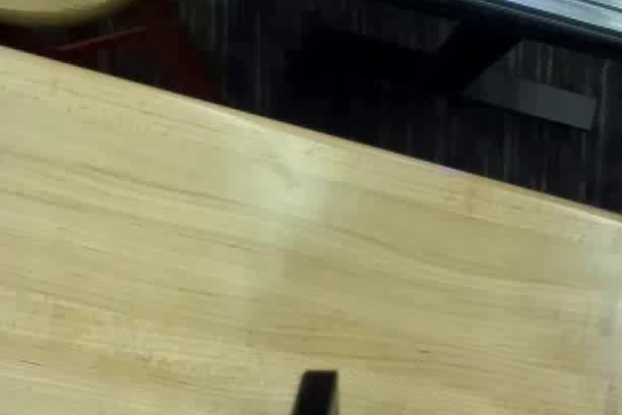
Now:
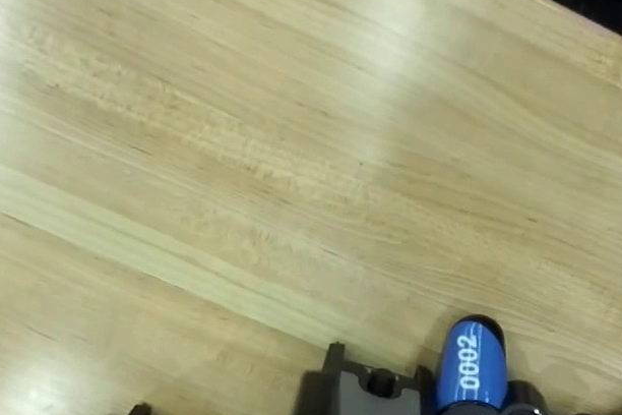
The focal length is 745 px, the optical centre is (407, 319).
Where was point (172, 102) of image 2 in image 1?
[56, 311]
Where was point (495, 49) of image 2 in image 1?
[355, 206]
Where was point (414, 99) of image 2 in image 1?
[289, 264]
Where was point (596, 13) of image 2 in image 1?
[467, 122]
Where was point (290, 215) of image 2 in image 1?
[191, 394]
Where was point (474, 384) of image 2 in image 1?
out of view
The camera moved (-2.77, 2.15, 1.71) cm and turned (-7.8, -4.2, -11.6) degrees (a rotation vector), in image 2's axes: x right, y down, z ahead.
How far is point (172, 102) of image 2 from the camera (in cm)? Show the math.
In image 1: (56, 311)
Lens distortion: small
Without the rotation = (56, 311) rotated by (7.8, 4.2, 11.6) degrees = (134, 147)
Disparity in y = 147 − 102 = 45 px
Pixels from centre = 147 − 319 = -172 px
Depth = (focal length × move down − pixels from centre × move ahead) / disparity = (745 × 2.15 − (-172) × 1.71) / 45 = (1601.75 − (-294.12)) / 45 = 1895.87 / 45 = 42.1 cm
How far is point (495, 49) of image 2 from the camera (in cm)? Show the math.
In image 1: (355, 206)
Lens distortion: small
Without the rotation = (355, 206) rotated by (7.8, 4.2, 11.6) degrees = (444, 97)
Disparity in x = 444 − 495 = -51 px
Pixels from centre = 444 − 407 = 37 px
Depth = (focal length × move right − pixels from centre × move ahead) / disparity = (745 × (-2.77) − 37 × 1.71) / (-51) = (-2063.65 − 63.27) / (-51) = -2126.92 / (-51) = 41.7 cm
